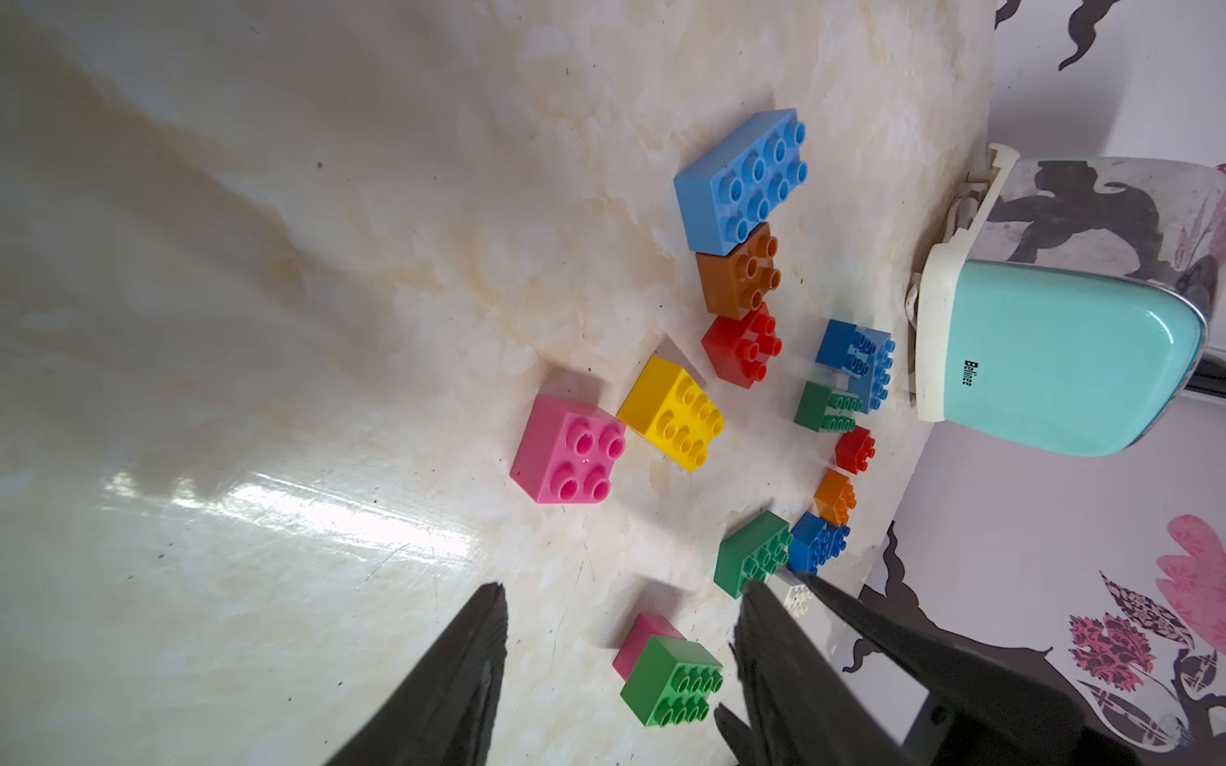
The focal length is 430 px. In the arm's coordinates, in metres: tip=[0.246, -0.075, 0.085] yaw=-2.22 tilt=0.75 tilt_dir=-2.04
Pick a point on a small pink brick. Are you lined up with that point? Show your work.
Small pink brick: pixel (572, 445)
Spot straight below the gripper: (474, 470)
Gap right in the image ~ 0.025 m
Gap up in the image ~ 0.009 m
Image right, in the arm's axes = (cos(yaw), sin(yaw)) = (cos(-2.22), sin(-2.22)) = (-0.605, -0.797)
Image up, in the arm's axes = (-sin(yaw), cos(yaw)) = (0.797, -0.605)
Move = gap right * image right + gap up * image up = 0.025 * (-0.605, -0.797) + 0.009 * (0.797, -0.605) = (-0.008, -0.025) m
New position = tip + move = (0.246, -0.075) + (-0.008, -0.025) = (0.238, -0.100) m
Length of the move = sqrt((-0.008)**2 + (-0.025)**2) = 0.026 m
Lined up (within 0.02 m)? 0.026 >= 0.02, so no
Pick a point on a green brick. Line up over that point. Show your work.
Green brick: pixel (755, 549)
Spot straight below the gripper: (474, 470)
Gap right in the image ~ 0.177 m
Gap up in the image ~ -0.127 m
Image right, in the arm's axes = (cos(yaw), sin(yaw)) = (cos(-2.22), sin(-2.22)) = (-0.605, -0.797)
Image up, in the arm's axes = (-sin(yaw), cos(yaw)) = (0.797, -0.605)
Move = gap right * image right + gap up * image up = 0.177 * (-0.605, -0.797) + (-0.127) * (0.797, -0.605) = (-0.208, -0.064) m
New position = tip + move = (0.246, -0.075) + (-0.208, -0.064) = (0.038, -0.139) m
Length of the move = sqrt((-0.208)**2 + (-0.064)**2) = 0.218 m
Lined up already (within 0.02 m)? 0.218 >= 0.02, so no
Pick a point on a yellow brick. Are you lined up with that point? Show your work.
Yellow brick: pixel (666, 410)
Spot straight below the gripper: (474, 470)
Gap right in the image ~ 0.075 m
Gap up in the image ~ 0.003 m
Image right, in the arm's axes = (cos(yaw), sin(yaw)) = (cos(-2.22), sin(-2.22)) = (-0.605, -0.797)
Image up, in the arm's axes = (-sin(yaw), cos(yaw)) = (0.797, -0.605)
Move = gap right * image right + gap up * image up = 0.075 * (-0.605, -0.797) + 0.003 * (0.797, -0.605) = (-0.043, -0.062) m
New position = tip + move = (0.246, -0.075) + (-0.043, -0.062) = (0.203, -0.137) m
Length of the move = sqrt((-0.043)**2 + (-0.062)**2) = 0.075 m
Lined up (within 0.02 m)? 0.075 >= 0.02, so no
